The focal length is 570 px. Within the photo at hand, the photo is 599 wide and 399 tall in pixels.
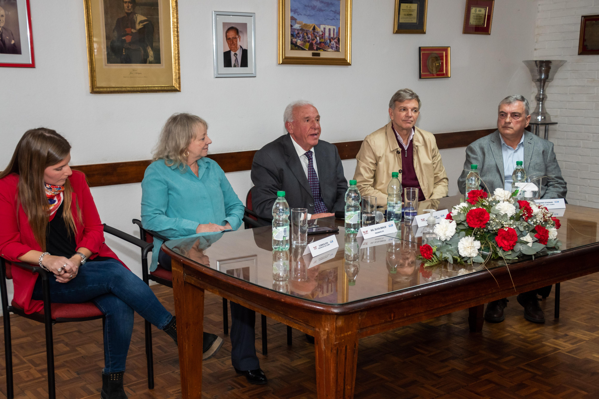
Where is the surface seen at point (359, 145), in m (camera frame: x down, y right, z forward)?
(-0.46, 0.52, 4.89)

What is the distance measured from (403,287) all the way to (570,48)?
16.2ft

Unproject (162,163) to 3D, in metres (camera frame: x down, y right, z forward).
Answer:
(-0.19, -0.71, 2.95)

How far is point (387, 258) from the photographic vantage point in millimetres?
2104

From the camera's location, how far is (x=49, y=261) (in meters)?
2.33

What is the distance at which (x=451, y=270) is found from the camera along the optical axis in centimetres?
196

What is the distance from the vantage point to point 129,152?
3797 mm

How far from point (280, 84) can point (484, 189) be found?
173 centimetres

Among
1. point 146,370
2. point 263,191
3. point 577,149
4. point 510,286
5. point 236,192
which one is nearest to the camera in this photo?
point 510,286

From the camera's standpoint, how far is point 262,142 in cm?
438

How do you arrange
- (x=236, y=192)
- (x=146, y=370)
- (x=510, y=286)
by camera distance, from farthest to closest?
(x=236, y=192)
(x=146, y=370)
(x=510, y=286)

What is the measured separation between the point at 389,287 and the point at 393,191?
1.22 meters

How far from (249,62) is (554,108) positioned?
3.50 metres

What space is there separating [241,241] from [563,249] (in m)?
1.30

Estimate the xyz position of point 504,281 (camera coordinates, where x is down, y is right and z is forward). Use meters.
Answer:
(0.29, 0.74, 2.04)

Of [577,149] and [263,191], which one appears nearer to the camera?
[263,191]

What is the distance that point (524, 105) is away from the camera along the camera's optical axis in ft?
11.7

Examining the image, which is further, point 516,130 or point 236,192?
point 236,192

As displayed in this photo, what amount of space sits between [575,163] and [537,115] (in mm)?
635

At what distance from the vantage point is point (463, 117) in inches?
221

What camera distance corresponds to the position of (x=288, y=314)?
70.4 inches

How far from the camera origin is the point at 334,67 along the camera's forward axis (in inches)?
183

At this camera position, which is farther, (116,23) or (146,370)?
(116,23)
